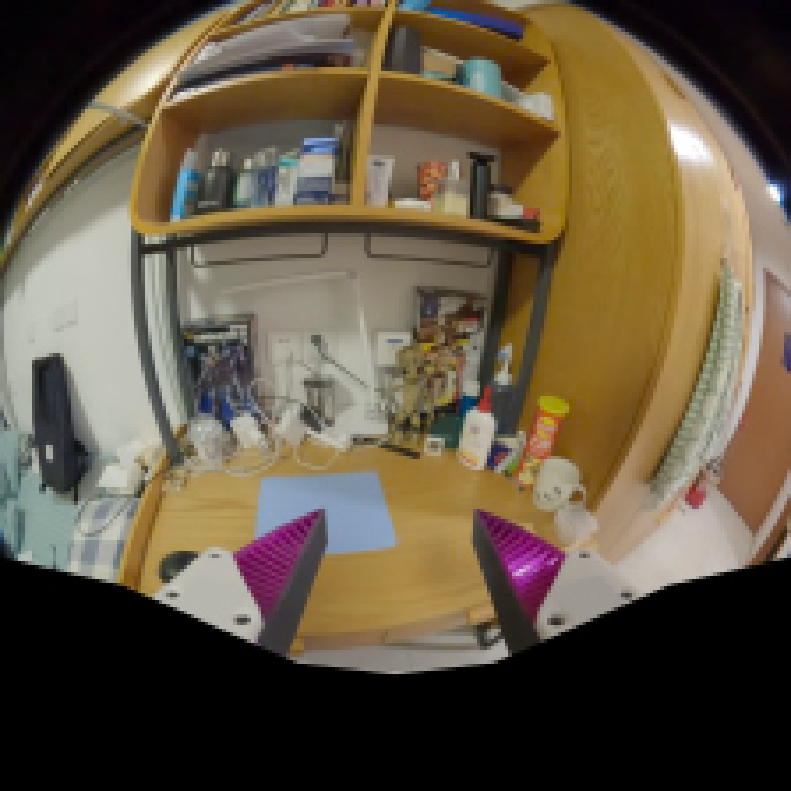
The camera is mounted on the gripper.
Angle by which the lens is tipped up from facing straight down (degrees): 61°
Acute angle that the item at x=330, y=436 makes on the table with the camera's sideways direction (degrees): 26°
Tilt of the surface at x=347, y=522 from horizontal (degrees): 0°
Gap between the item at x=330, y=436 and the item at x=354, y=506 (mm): 75 mm
